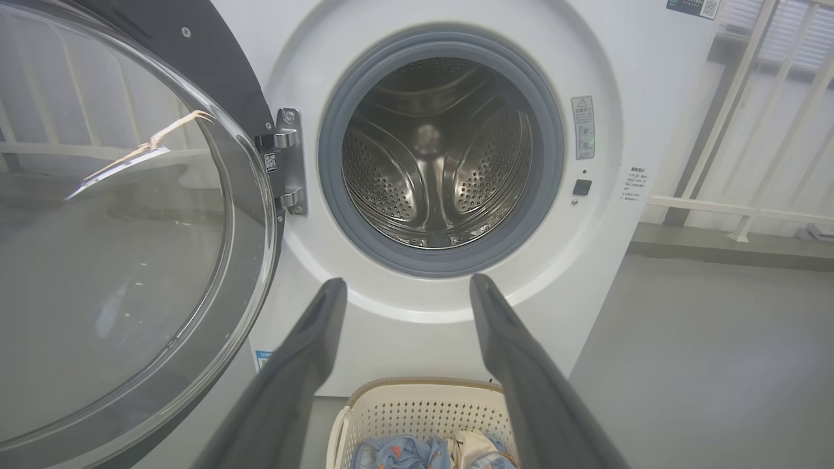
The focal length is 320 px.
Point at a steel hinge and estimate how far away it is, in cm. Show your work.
Position in the image: (279, 145)
Endpoints: (276, 116), (284, 208)
Size in the image = sqrt((284 - 276)^2 + (208 - 116)^2) = 92 px
Real size ≈ 11.5 cm
Depth = focal length * real size / size in the image = 320 * 11.5 / 92 = 40.0 cm
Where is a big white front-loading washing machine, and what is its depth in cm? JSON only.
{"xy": [456, 155], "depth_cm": 46.9}
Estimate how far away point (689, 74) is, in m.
0.371
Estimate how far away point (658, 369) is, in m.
0.791
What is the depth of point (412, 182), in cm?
47.7
